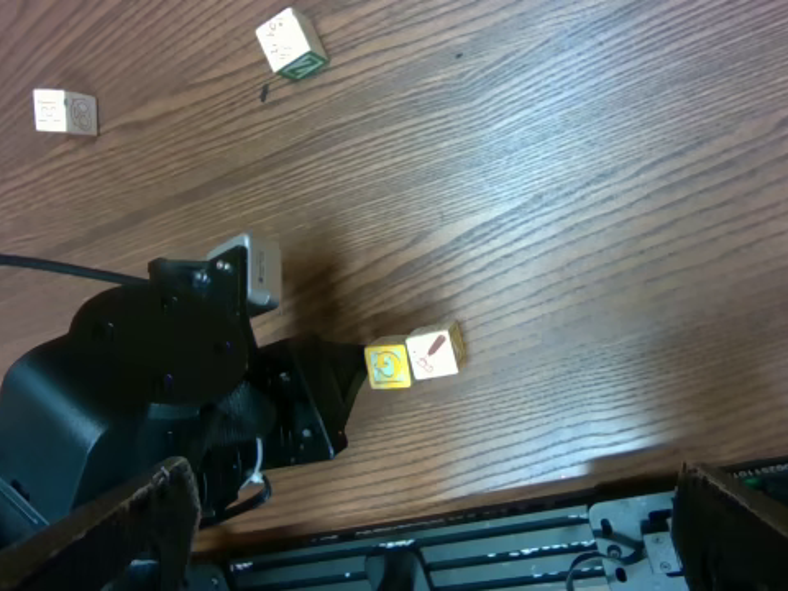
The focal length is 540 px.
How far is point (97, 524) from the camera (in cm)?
6.8
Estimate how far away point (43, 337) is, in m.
0.481
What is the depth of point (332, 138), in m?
0.377
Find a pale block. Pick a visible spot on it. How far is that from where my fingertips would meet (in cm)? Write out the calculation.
Where the fingertips would meet: pixel (431, 488), depth: about 9.5 cm
Pale block: pixel (66, 109), depth: about 39.9 cm
Ahead = object depth - fingertip depth = 39.9 - 9.5 = 30.4 cm
Right of the fingertips: about -27.7 cm
Down from the fingertips: about -17.4 cm
Total distance = sqrt(ahead^2 + right^2 + down^2) = sqrt(30.4^2 + (-27.7)^2 + (-17.4)^2) = 44.7 cm
